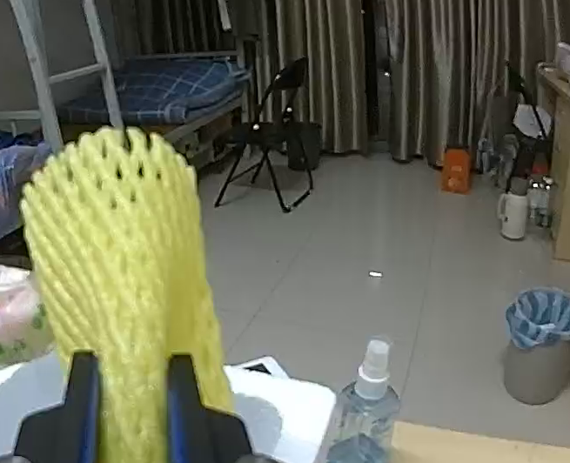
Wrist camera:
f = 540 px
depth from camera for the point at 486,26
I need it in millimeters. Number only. 2985
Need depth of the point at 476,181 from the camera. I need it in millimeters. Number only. 3191
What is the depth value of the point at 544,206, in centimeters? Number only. 243.0
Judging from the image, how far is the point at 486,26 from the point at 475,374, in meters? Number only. 2.268
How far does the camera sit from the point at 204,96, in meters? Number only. 3.033
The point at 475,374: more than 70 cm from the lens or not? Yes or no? Yes
